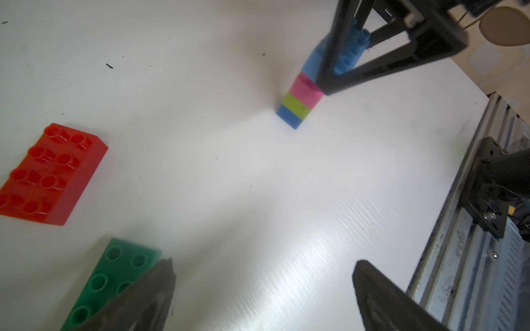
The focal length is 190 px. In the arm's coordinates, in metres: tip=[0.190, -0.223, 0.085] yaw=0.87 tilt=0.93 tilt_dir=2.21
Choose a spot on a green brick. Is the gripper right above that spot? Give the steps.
Green brick: pixel (291, 102)
Going straight down, the gripper lands at: (238, 263)
Gap right in the image ~ 0.044 m
Gap up in the image ~ 0.148 m
Image right, in the arm's axes = (cos(yaw), sin(yaw)) = (cos(0.87), sin(0.87)) = (0.645, 0.764)
Image up, in the arm's axes = (-sin(yaw), cos(yaw)) = (-0.764, 0.645)
Move = gap right * image right + gap up * image up = 0.044 * (0.645, 0.764) + 0.148 * (-0.764, 0.645) = (-0.085, 0.129) m
New position = tip + move = (0.190, -0.223) + (-0.085, 0.129) = (0.105, -0.094) m
Length of the move = sqrt((-0.085)**2 + 0.129**2) = 0.154 m
Lined up (within 0.02 m)? 0.154 >= 0.02, so no
